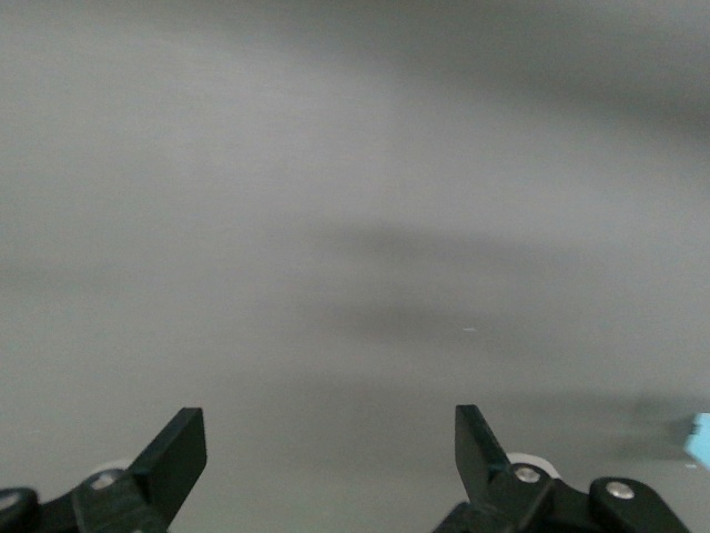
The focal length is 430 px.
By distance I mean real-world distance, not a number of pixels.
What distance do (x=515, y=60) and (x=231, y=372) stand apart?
475 mm

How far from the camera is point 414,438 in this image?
56.6cm

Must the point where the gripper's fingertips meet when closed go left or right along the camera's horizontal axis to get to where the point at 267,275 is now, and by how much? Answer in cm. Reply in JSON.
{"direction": "left", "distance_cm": 9.3}

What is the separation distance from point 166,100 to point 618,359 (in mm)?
617

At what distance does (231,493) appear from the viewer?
1.884 ft

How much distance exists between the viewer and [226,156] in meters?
0.46

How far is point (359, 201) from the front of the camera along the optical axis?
18.76 inches

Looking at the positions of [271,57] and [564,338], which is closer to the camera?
[271,57]

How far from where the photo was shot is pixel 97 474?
10.5 cm

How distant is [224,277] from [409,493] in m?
0.39

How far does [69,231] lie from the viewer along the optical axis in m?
0.47

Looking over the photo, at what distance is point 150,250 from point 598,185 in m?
0.51

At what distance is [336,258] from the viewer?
492 millimetres

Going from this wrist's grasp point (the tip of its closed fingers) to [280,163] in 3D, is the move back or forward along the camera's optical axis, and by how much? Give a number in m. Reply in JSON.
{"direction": "forward", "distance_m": 0.296}

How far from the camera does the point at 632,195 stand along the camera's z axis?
0.49m

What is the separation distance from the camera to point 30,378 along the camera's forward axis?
0.51m

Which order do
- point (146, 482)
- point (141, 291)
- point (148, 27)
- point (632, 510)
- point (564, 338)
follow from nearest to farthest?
point (632, 510), point (146, 482), point (148, 27), point (141, 291), point (564, 338)

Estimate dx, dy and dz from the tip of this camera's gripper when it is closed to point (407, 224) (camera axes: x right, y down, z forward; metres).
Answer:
(0.066, -0.115, 0.323)

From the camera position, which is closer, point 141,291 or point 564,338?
point 141,291

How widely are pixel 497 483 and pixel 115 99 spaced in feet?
1.60

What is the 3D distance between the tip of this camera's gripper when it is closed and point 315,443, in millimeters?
430

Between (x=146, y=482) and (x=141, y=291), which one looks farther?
(x=141, y=291)

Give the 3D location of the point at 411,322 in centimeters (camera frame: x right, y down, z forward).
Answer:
(6.3, 6.2, 52.0)

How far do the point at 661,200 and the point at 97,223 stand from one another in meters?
0.64

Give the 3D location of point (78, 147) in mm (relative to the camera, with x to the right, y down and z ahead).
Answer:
(-291, -129, 443)

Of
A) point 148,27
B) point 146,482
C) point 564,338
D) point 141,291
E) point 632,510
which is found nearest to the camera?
point 632,510

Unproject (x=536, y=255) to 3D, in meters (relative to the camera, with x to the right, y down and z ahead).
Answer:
(0.210, -0.018, 0.507)
